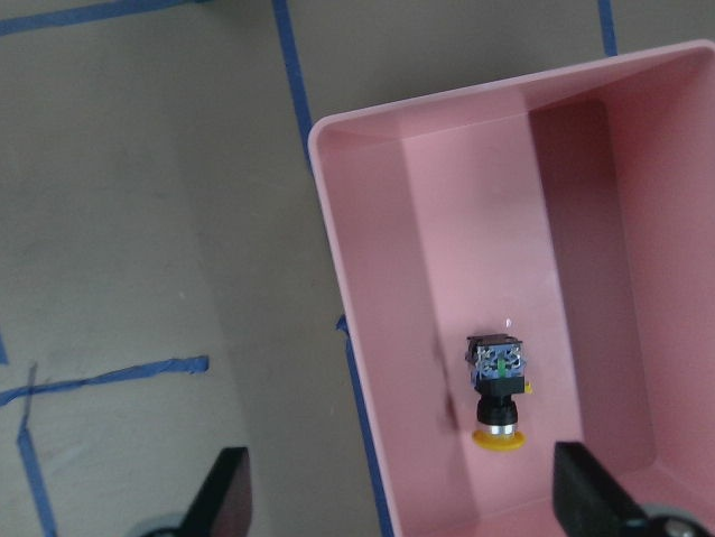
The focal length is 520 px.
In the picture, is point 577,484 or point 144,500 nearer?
point 577,484

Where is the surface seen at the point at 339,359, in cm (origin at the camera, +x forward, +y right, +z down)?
(38.2, -1.4, 6.7)

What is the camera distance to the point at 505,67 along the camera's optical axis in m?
0.37

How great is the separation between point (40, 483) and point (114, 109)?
0.879ft

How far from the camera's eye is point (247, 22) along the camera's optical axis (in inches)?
13.79

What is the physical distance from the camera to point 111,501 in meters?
0.38

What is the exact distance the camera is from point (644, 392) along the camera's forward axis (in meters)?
0.42

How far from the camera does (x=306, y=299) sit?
37.5 centimetres

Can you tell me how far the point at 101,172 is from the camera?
1.148 feet

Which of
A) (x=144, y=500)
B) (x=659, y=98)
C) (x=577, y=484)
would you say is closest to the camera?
(x=577, y=484)

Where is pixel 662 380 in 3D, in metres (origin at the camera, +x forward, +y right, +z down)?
(0.396, 0.234, 0.086)

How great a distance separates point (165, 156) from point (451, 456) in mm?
303

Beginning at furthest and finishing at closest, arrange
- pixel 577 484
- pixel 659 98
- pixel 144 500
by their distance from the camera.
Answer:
pixel 144 500 → pixel 659 98 → pixel 577 484

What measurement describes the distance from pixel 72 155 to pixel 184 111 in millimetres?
79

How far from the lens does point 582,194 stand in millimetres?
391

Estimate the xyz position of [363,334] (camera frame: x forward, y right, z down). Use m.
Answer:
(0.381, 0.005, 0.049)

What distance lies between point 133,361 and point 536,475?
318 millimetres

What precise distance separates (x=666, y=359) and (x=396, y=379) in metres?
0.20

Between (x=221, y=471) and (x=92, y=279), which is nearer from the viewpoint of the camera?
(x=221, y=471)

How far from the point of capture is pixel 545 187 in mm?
387

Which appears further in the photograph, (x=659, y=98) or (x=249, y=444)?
(x=249, y=444)

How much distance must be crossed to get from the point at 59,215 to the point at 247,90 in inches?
5.97

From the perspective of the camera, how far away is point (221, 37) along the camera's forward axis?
349 millimetres
